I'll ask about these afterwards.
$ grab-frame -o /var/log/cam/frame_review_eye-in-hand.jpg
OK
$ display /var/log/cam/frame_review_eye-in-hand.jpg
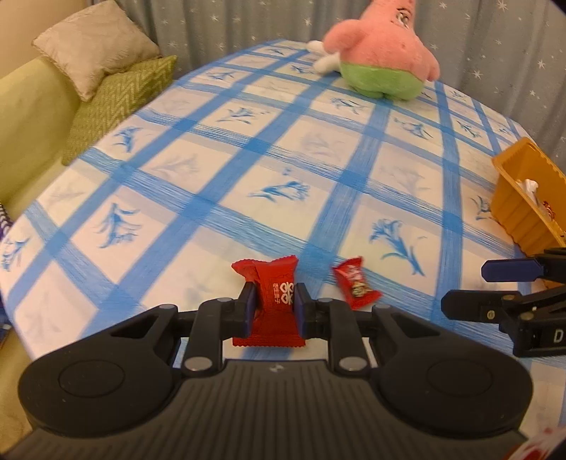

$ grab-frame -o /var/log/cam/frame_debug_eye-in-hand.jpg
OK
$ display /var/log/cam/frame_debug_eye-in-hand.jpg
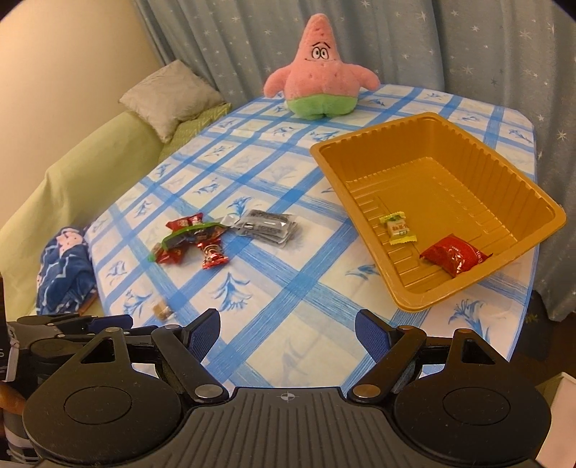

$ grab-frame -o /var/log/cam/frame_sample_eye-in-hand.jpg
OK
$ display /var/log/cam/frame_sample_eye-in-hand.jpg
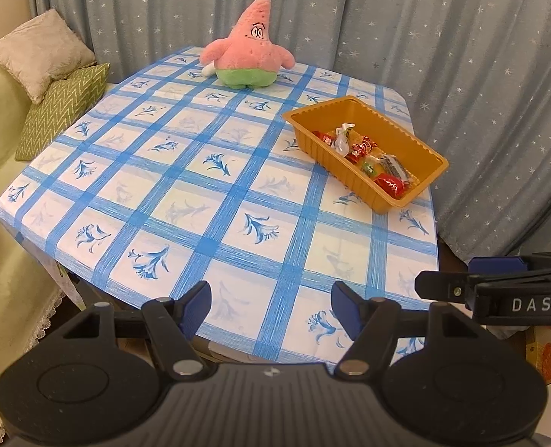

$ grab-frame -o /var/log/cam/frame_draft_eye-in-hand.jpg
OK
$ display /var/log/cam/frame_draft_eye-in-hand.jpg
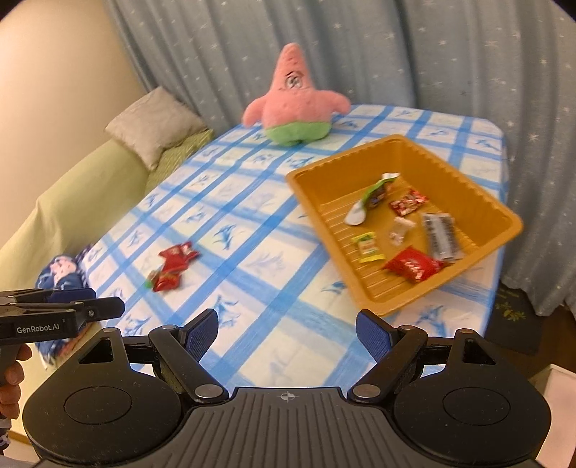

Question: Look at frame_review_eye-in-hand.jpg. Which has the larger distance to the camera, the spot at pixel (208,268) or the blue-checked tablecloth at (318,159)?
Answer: the blue-checked tablecloth at (318,159)

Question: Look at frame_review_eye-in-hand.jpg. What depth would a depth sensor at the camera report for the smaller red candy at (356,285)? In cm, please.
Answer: 17.5 cm

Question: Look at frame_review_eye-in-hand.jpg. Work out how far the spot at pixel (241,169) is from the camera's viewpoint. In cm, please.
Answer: 27.0 cm

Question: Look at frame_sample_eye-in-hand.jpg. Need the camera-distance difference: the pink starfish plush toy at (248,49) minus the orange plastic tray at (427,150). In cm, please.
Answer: 8.5 cm

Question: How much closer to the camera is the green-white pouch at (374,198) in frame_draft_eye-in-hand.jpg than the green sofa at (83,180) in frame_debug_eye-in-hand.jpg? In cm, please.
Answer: 67.8 cm

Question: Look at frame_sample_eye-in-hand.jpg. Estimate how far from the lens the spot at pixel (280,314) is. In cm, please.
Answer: 32.6 cm

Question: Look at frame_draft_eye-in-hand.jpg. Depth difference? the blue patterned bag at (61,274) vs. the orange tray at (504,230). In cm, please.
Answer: 66.7 cm

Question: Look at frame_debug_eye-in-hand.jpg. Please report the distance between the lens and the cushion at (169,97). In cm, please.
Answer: 112.5 cm

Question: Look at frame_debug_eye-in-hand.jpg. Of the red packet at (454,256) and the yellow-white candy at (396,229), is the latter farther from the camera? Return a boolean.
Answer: true

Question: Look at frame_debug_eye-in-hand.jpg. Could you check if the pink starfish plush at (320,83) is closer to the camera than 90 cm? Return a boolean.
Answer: true

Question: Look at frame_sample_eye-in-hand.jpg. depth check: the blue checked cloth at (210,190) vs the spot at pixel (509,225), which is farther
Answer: the spot at pixel (509,225)

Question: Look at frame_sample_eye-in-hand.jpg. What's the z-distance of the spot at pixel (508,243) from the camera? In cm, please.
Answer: 108.0 cm

